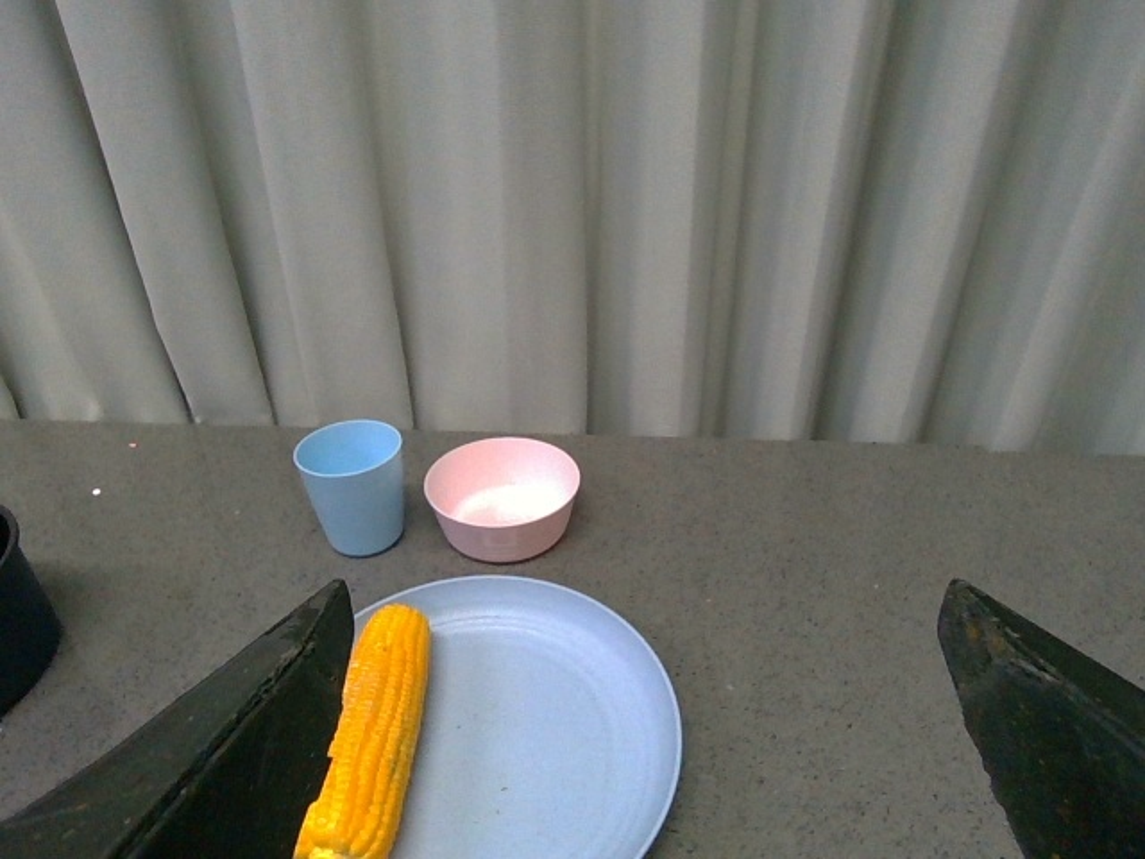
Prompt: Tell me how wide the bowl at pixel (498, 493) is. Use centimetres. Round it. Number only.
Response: 11

